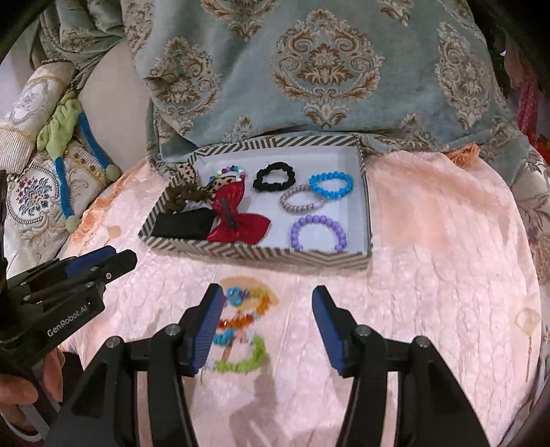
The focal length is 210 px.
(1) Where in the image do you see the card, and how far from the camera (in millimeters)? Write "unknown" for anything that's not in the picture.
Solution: unknown
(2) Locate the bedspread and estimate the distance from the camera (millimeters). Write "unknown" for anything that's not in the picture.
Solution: (x=429, y=257), 187 mm
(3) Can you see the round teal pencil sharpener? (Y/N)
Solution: N
